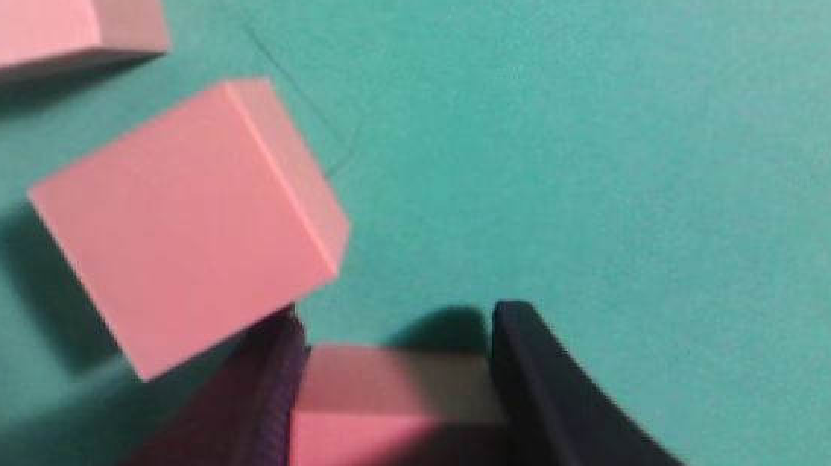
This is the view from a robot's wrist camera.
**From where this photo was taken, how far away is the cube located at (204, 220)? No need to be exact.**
10 cm

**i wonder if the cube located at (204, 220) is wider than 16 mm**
Yep

